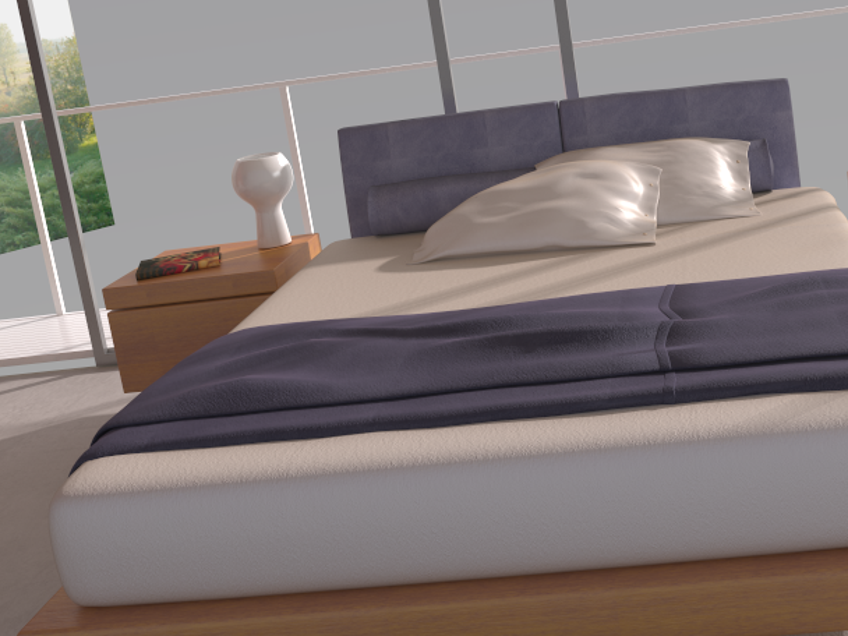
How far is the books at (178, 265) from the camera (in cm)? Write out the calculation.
Edges: (136, 270), (221, 255)
True size ≈ 31.4 cm
Size in pixels = √((221 − 136)² + (270 − 255)²) = 86 px
Focal length ≈ 1240 px
Distance = focal length × true size / size in pixels = 1240 × 31.4 / 86 = 452.7 cm
